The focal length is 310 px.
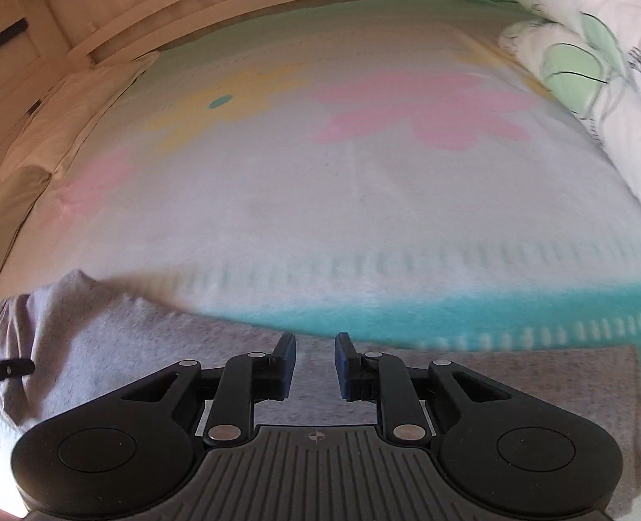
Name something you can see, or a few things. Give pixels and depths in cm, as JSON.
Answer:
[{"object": "pants", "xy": [122, 341], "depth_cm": 26.9}]

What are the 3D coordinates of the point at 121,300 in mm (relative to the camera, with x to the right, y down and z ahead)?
(-223, 43, 302)

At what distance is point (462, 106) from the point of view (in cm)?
37.4

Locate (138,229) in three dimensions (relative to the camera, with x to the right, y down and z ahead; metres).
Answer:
(-0.250, -0.045, 0.381)

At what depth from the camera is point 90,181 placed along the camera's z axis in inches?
20.15

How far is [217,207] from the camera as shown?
361mm

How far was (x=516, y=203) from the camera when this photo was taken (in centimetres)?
25.8

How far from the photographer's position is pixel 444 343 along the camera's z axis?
21.4cm

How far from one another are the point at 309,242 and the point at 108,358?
0.243 m

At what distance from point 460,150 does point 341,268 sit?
0.669 feet

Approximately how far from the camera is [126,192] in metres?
0.442

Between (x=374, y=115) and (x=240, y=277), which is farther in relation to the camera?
(x=374, y=115)

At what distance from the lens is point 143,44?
92.2 centimetres

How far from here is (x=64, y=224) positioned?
460 mm

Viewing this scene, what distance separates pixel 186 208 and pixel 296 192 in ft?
0.490

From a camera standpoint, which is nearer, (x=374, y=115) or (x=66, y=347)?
(x=66, y=347)

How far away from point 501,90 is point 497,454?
1.702 ft

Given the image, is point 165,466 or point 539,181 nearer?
point 165,466
